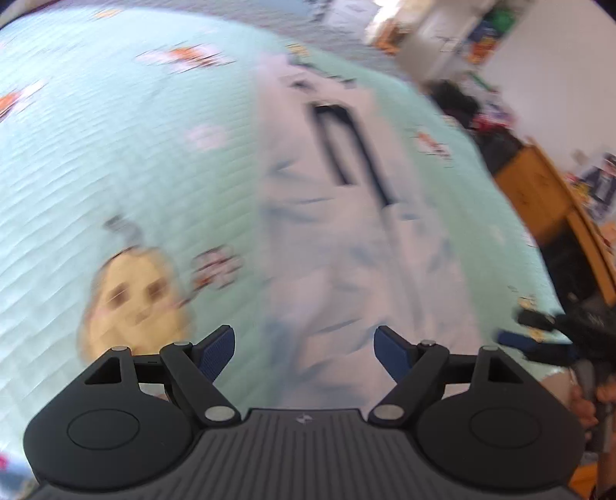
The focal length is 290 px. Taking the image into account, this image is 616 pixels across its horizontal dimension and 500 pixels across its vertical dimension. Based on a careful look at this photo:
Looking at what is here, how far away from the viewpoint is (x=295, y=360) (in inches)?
7.63

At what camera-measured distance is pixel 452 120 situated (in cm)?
89.2

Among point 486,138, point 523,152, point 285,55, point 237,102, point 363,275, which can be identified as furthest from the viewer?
point 486,138

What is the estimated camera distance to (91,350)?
13.6 centimetres

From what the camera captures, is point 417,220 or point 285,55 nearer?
point 417,220

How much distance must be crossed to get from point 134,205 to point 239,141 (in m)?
0.15

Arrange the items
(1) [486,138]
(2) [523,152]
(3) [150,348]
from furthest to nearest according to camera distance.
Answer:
(1) [486,138] → (2) [523,152] → (3) [150,348]

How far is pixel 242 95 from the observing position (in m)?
0.37

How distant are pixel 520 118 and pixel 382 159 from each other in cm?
209.9

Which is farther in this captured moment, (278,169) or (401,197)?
(401,197)

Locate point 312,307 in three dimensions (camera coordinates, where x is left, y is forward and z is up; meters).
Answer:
(-0.008, 0.222, -0.037)

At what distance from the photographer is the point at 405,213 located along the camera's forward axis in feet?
1.15

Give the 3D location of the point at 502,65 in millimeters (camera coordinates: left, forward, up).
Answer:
(-1726, 1562, 1682)

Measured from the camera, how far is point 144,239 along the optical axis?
19.4 cm

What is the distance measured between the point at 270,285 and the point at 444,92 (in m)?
1.97

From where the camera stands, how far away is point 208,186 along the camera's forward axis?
249 millimetres

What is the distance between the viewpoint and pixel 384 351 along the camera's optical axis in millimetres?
120

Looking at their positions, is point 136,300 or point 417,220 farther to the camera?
point 417,220

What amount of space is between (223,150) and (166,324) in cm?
19.6

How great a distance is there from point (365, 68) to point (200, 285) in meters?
0.95

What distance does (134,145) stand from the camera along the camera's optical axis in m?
0.24

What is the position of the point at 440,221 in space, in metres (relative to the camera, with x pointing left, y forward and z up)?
(-0.204, 0.386, 0.058)

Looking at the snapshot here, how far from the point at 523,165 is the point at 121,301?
1704mm
